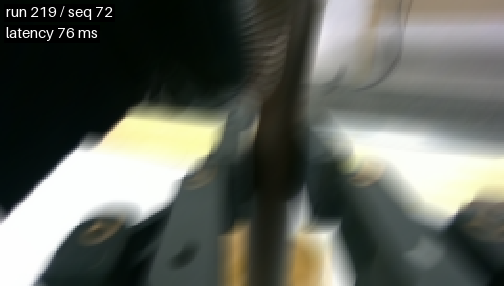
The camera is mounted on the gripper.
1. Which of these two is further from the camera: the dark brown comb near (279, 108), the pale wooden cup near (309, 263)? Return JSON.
{"estimate": "pale wooden cup"}
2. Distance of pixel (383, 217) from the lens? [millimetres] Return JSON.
{"estimate_mm": 58}
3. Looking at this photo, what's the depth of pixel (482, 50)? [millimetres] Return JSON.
{"estimate_mm": 1433}
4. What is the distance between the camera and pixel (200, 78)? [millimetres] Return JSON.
{"estimate_mm": 1394}
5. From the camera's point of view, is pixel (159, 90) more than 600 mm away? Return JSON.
{"estimate": true}
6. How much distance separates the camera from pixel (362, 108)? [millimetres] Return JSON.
{"estimate_mm": 1327}
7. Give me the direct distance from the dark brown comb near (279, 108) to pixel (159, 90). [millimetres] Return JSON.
{"estimate_mm": 1410}
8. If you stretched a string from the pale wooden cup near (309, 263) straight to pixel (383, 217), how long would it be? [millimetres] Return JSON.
{"estimate_mm": 98}
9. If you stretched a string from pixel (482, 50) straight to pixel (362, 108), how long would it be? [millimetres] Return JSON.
{"estimate_mm": 806}
